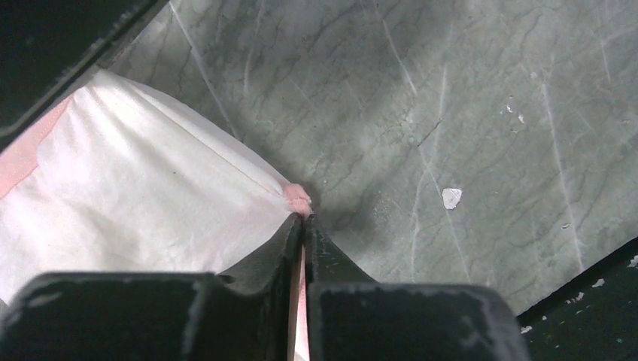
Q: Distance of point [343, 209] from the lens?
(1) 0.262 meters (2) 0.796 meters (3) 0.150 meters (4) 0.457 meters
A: 3
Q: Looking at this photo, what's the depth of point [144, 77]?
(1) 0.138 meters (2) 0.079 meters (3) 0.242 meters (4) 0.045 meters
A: 1
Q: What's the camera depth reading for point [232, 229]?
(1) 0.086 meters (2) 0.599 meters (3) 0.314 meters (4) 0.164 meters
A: 4
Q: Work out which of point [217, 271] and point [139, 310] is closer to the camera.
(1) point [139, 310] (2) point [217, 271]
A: 1
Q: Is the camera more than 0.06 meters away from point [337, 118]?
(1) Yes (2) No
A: 1
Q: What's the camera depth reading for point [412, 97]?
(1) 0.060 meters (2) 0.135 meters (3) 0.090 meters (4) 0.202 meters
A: 2
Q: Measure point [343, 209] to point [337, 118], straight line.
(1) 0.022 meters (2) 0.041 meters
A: 2
